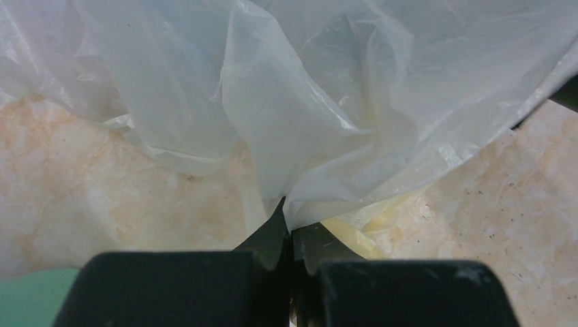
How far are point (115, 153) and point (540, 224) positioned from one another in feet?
1.369

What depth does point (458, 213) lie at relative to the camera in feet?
0.895

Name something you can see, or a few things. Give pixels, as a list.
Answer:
- clear bag (307, 102)

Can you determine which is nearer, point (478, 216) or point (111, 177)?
point (478, 216)

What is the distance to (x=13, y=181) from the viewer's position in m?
0.309

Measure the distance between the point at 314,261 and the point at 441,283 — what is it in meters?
0.042

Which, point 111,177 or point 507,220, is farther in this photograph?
point 111,177

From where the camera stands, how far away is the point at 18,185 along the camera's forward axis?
0.308 m

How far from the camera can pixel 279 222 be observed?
0.105 m

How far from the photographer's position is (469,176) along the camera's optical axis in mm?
274

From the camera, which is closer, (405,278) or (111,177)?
(405,278)

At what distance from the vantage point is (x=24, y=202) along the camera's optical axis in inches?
12.06

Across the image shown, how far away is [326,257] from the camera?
76 millimetres

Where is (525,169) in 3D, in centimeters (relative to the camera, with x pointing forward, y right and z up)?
(27.1, 21.6, -0.6)

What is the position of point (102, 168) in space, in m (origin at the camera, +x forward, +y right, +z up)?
(0.303, -0.199, -0.005)

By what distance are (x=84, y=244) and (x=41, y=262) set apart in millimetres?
50

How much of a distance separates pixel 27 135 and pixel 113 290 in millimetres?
390

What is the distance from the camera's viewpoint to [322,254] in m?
0.078
